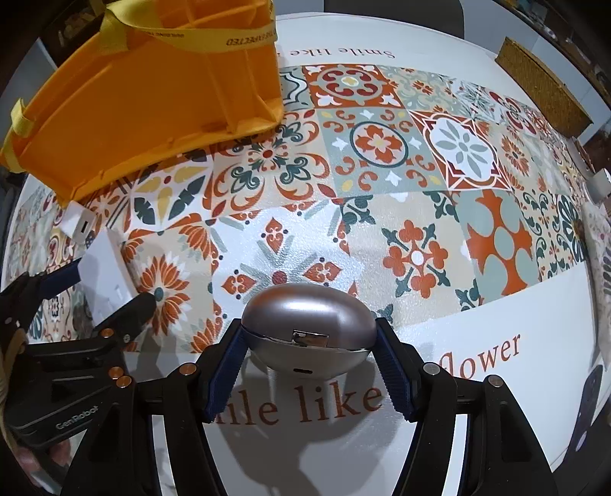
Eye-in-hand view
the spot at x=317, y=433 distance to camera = 120 mm
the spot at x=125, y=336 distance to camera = 95 mm
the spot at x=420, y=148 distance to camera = 170 mm
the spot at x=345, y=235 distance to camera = 151 mm
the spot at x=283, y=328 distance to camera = 96 mm
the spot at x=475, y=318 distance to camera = 135 mm
